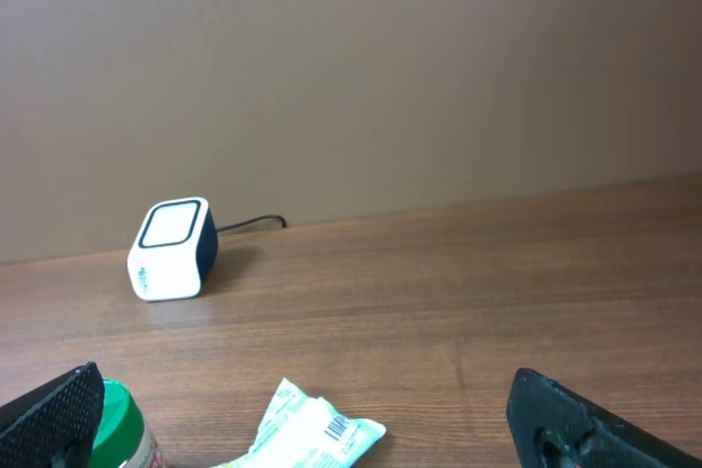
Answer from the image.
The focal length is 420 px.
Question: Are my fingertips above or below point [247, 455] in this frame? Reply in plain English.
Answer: The fingertips appear above point [247, 455] in the frame.

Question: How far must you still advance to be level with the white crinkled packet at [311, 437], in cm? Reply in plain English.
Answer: The forward distance from the fingertips along the gripper's axis to the white crinkled packet at [311, 437] is 11.7 cm.

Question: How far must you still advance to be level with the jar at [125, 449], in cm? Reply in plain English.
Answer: The forward distance from the fingertips along the gripper's axis to the jar at [125, 449] is 8.8 cm.

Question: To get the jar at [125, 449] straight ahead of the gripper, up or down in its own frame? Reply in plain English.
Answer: In the gripper frame, the vertical direction toward the jar at [125, 449] is down.

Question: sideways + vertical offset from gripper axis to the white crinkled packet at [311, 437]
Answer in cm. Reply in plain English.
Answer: The in-plane displacement from the gripper axis to the white crinkled packet at [311, 437] amounts to 0.3 cm to the right and 15.8 cm down.

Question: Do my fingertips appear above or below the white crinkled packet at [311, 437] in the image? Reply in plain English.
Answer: The fingertips appear above the white crinkled packet at [311, 437] in the image.

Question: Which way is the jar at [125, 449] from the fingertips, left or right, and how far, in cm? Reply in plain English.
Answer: The sideways correction needed to align the end effector with the jar at [125, 449] is 10.0 cm to the left.

